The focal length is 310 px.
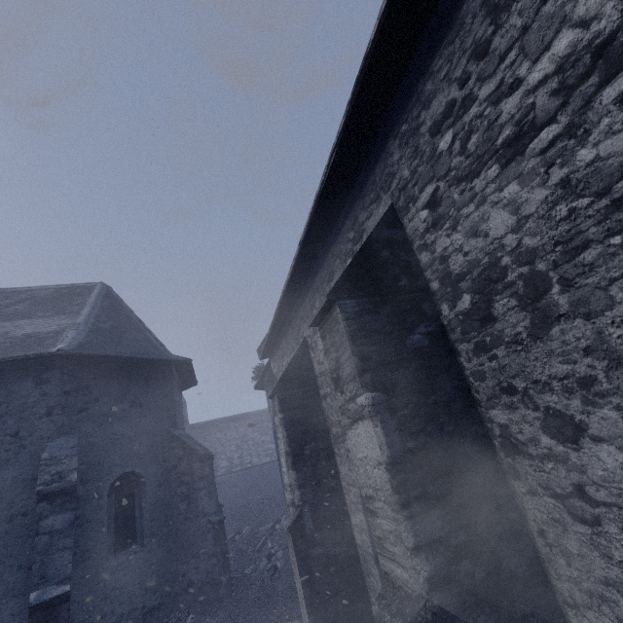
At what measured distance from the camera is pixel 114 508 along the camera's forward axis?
8.22 meters

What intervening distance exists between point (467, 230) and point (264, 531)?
623 inches

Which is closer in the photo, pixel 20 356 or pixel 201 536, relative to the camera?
pixel 20 356

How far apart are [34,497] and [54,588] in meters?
2.19

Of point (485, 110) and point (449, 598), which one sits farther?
point (485, 110)

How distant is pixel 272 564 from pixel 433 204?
37.1 feet

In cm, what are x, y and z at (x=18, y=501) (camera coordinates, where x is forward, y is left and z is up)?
(709, 668, -433)

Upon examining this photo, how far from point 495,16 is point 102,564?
11.7 metres

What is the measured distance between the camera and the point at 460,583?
7.34ft

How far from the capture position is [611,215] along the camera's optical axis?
1813 mm

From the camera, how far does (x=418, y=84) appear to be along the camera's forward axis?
314 cm

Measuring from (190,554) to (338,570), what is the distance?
5382 mm

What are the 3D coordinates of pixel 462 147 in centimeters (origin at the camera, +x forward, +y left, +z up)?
(272, -132, 143)

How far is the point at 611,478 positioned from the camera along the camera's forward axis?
6.40 feet

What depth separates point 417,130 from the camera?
3225 mm

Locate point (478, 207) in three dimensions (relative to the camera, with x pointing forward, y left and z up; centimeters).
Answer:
(264, -142, 88)

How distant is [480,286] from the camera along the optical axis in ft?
8.87

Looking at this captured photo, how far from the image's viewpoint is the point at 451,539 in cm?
234

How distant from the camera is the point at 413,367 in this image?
2871 millimetres

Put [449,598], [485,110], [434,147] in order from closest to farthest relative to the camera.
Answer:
[449,598] < [485,110] < [434,147]

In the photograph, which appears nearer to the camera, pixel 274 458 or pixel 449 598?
pixel 449 598

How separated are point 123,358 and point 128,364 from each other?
442mm

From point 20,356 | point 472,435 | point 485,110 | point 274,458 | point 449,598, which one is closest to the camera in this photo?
point 449,598
